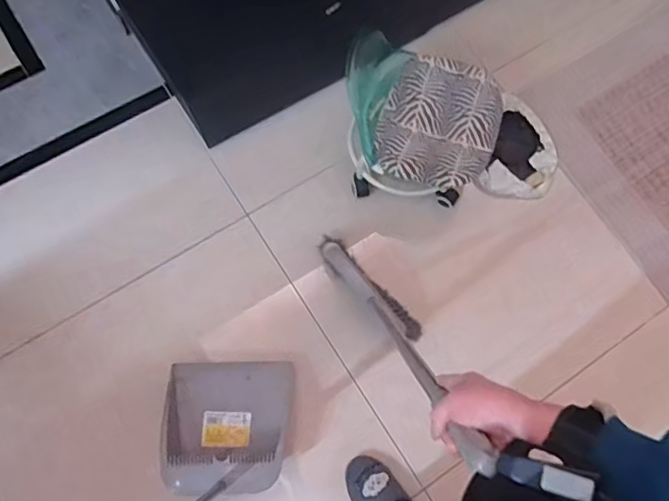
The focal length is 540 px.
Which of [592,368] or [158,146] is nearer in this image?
[592,368]

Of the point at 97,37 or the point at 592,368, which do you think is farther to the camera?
the point at 97,37

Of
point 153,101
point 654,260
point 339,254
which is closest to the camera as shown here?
point 339,254

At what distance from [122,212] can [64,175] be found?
192 millimetres

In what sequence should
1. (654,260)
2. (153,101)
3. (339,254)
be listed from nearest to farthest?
(339,254)
(654,260)
(153,101)

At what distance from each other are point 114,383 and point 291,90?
961 millimetres

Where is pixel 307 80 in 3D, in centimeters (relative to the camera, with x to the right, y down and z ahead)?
(-7.6, -49.5, 159.0)

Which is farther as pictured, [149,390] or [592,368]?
[149,390]

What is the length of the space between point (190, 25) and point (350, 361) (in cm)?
99.0

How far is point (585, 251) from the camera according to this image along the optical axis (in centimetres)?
146.2

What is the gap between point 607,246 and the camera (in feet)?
4.829

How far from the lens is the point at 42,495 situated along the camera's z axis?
4.591 ft

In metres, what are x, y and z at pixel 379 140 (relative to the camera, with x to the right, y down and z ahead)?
(0.110, -0.266, 1.300)

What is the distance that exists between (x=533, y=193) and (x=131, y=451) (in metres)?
1.313

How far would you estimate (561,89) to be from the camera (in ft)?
5.265

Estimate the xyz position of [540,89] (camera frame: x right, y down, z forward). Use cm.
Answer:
(63.9, -50.0, 162.8)

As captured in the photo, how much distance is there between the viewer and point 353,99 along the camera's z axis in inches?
48.57

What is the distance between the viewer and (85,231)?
1604 mm

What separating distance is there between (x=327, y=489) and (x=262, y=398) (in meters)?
0.304

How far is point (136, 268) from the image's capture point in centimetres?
157.1

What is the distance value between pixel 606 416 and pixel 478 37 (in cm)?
153.7

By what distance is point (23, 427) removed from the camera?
144.8 cm

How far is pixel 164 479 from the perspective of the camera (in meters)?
1.207
